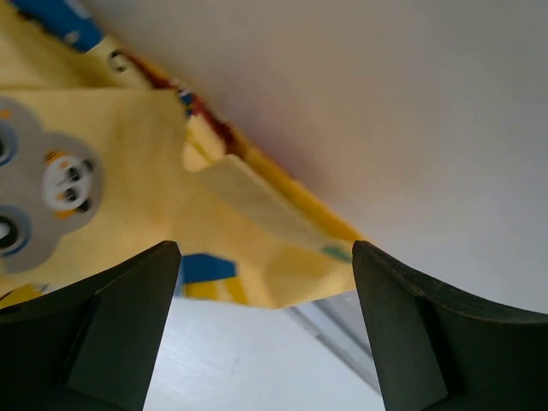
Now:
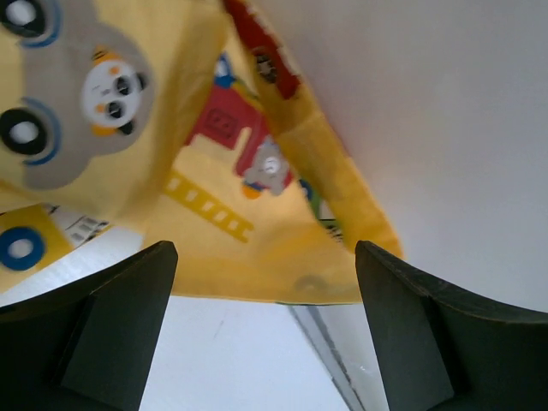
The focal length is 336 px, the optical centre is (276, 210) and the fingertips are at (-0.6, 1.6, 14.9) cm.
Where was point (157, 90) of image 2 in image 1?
[104, 168]
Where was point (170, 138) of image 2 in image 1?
[127, 204]
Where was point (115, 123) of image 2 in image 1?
[74, 205]
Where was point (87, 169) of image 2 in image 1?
[58, 248]
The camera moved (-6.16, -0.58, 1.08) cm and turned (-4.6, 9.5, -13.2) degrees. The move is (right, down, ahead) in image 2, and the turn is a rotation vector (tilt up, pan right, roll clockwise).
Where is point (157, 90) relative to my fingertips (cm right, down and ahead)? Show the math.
Same point in image 1: (104, 168)
Lens distortion: small
Without the rotation = (104, 168) rotated by (4.6, -9.5, 13.2) degrees = (43, 84)
Shift in x = 43 - 157 = -114 px
Pixels from centre = 43 - 276 = -233 px
Depth = (focal length · move right - pixels from centre · move ahead) / shift = (336 · (-6.16) - (-233) · 1.08) / (-114) = (-2069.76 - (-251.64)) / (-114) = -1818.12 / (-114) = 15.9 cm
Right of the camera = (x - centre x) · depth / focal length = (157 - 276) · 15.9 / 336 = -5.6 cm
Down from the camera = (y - centre y) · depth / focal length = (90 - 210) · 15.9 / 336 = -5.7 cm
From the fingertips = (right, down, depth) - fingertips = (-5.6, -5.7, 15.9) - (-0.6, 1.6, 14.9) = (-5.0, -7.3, 1.0) cm
Between the fingers? no
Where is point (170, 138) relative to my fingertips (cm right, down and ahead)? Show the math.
Same point in image 1: (127, 204)
Lens distortion: small
Without the rotation = (127, 204) rotated by (4.6, -9.5, 13.2) degrees = (62, 131)
Shift in x = 62 - 170 = -108 px
Pixels from centre = 62 - 276 = -214 px
Depth = (focal length · move right - pixels from centre · move ahead) / shift = (336 · (-6.16) - (-214) · 1.08) / (-108) = (-2069.76 - (-231.12)) / (-108) = -1838.64 / (-108) = 17.0 cm
Right of the camera = (x - centre x) · depth / focal length = (170 - 276) · 17.0 / 336 = -5.4 cm
Down from the camera = (y - centre y) · depth / focal length = (138 - 210) · 17.0 / 336 = -3.6 cm
From the fingertips = (right, down, depth) - fingertips = (-5.4, -3.6, 17.0) - (-0.6, 1.6, 14.9) = (-4.8, -5.2, 2.1) cm
Between the fingers? no
